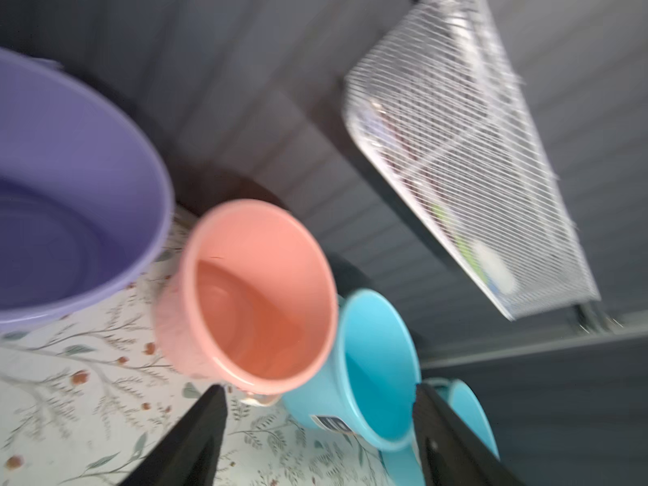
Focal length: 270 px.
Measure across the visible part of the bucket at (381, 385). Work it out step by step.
True size ≈ 19.6 cm
Edges: (338, 431), (406, 328)
Size in pixels = √((406 − 338)² + (431 − 328)²) = 123 px
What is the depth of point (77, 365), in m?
0.311
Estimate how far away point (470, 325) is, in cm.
69.9
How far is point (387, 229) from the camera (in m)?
0.473
